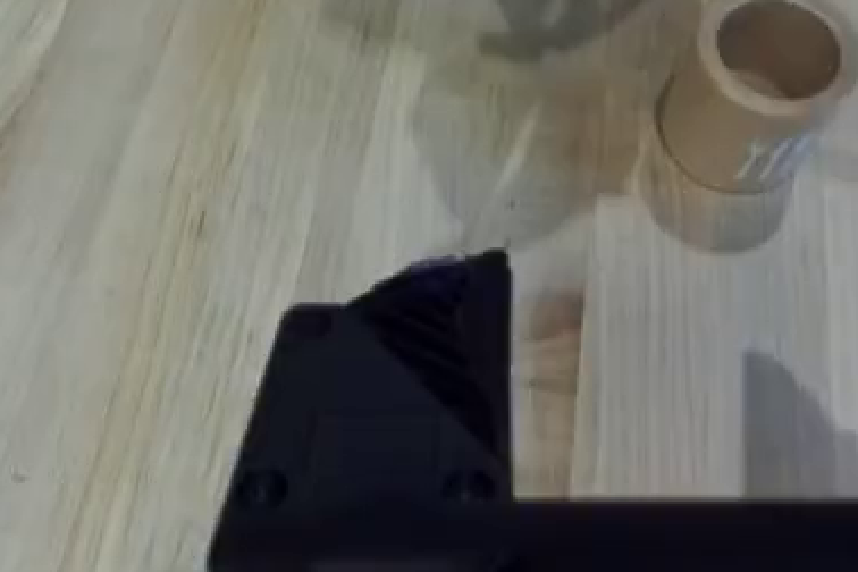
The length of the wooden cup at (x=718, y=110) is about 7.3 cm.
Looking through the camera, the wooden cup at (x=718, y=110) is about 29.2 cm away.
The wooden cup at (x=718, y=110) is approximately 5.1 cm in width.
